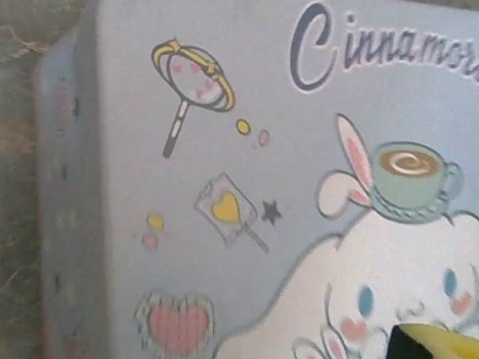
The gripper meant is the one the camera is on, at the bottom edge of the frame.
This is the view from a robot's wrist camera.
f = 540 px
fingertips—the smooth printed tin box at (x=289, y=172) distance?

2.2 inches

